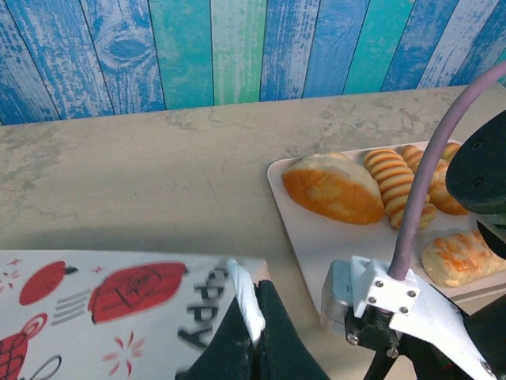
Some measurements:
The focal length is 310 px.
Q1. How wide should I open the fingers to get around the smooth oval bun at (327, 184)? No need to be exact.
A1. Probably around 88 mm.

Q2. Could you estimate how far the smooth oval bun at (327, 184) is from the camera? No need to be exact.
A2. Its depth is about 415 mm.

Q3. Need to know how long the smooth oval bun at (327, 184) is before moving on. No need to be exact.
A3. About 144 mm, I think.

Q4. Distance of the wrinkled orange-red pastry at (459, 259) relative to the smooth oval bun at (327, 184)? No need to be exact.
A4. I'd say 179 mm.

